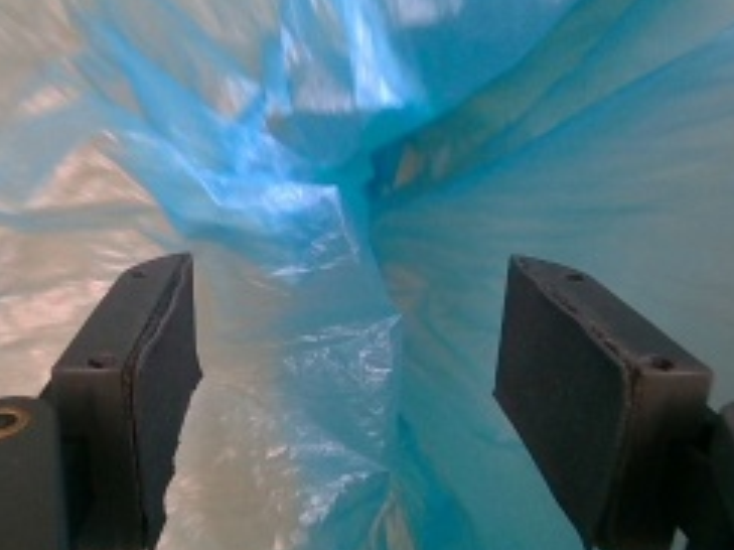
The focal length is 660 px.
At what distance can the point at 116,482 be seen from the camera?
71 mm

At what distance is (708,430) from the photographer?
0.069 metres

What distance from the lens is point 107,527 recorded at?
7.2 centimetres

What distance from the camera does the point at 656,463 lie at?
0.235ft

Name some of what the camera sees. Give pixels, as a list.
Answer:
- bag [306,216]

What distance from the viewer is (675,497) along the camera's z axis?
0.238 ft

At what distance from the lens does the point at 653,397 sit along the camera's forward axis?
68 millimetres

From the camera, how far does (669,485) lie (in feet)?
0.239
